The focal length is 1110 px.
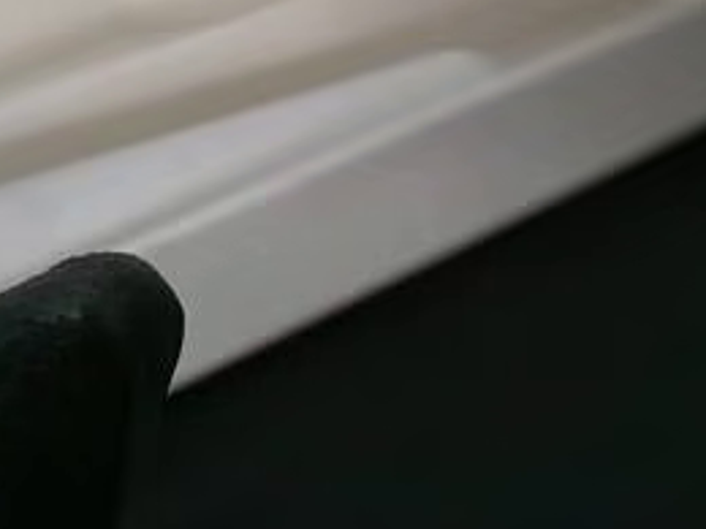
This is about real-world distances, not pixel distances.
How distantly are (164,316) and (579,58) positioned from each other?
0.116m

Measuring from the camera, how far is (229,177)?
0.587 ft

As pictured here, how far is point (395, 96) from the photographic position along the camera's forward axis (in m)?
0.188

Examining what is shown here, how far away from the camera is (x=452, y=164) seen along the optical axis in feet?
0.616

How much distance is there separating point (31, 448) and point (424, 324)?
127mm

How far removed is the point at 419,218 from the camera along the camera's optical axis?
0.627ft

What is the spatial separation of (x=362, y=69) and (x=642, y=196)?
62mm

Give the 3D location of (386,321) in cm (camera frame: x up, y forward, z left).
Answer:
(-1.0, 19.8, -0.7)

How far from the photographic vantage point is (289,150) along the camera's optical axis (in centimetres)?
18.2

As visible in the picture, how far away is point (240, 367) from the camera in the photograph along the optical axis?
0.195 meters

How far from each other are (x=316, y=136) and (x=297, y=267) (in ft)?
0.071

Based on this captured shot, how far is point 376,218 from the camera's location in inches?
7.35

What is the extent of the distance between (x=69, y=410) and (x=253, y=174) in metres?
0.102

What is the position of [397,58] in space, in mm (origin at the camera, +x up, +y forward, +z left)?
(43, 230, -10)

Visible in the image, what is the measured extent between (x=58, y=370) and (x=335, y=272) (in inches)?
4.38

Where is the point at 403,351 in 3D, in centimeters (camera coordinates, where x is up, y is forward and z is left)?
(-1.5, 19.3, -0.9)

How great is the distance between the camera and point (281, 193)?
177 millimetres

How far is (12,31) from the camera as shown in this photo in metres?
0.251
